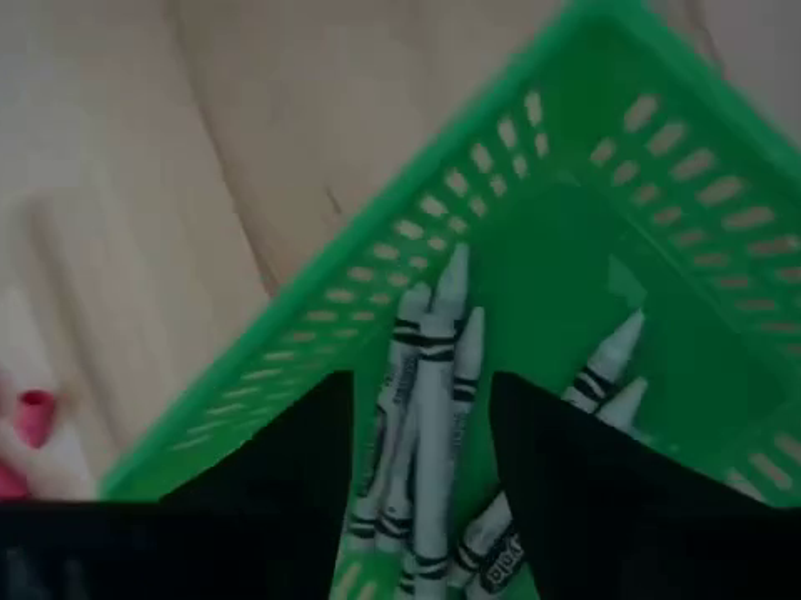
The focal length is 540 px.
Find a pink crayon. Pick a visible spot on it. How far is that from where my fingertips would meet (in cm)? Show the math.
Where the fingertips would meet: pixel (427, 398), depth ~ 11.0 cm
Pink crayon: pixel (34, 417), depth ~ 19.1 cm
Ahead = object depth - fingertip depth = 19.1 - 11.0 = 8.1 cm
Right of the fingertips ~ -13.3 cm
Down from the fingertips ~ 2.1 cm
Straight-line distance = sqrt(ahead**2 + right**2 + down**2) = sqrt(8.1**2 + (-13.3)**2 + 2.1**2) = 15.7 cm
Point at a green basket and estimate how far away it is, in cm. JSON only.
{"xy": [628, 197], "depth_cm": 13.6}
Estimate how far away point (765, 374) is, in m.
0.136
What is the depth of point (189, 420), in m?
0.118
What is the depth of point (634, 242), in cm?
14.1
